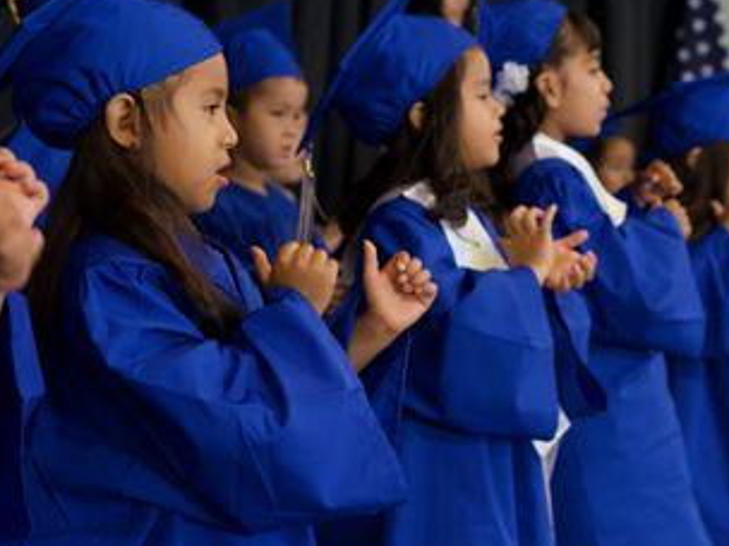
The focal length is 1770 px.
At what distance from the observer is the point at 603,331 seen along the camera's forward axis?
315cm

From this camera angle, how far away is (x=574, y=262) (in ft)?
9.05

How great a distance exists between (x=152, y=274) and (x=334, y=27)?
3049mm

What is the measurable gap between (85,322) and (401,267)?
52cm

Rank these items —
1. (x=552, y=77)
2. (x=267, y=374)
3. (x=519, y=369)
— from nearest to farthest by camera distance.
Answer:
(x=267, y=374) → (x=519, y=369) → (x=552, y=77)

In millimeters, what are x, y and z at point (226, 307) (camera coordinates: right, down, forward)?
(-159, 40, 2050)

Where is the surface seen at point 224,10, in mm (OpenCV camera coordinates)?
(-332, -623, 4225)

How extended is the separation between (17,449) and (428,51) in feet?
3.89

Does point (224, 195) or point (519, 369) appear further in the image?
point (224, 195)

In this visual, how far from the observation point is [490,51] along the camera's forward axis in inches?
129

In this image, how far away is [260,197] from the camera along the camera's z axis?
359 cm

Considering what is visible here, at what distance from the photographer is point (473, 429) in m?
2.63

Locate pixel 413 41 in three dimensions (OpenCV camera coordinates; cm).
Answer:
(8, -36, 279)

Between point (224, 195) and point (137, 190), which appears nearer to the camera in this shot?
point (137, 190)

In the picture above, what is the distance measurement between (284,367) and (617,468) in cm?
132

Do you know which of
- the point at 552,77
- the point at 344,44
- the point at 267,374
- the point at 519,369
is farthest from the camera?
the point at 344,44

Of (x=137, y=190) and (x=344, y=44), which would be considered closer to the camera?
(x=137, y=190)

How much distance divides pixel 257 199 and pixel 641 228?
817 millimetres

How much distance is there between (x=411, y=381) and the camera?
2.69 metres

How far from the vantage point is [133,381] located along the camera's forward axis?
1883mm

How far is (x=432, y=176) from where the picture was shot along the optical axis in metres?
2.78

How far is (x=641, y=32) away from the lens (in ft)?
23.6

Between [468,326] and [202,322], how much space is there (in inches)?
26.6
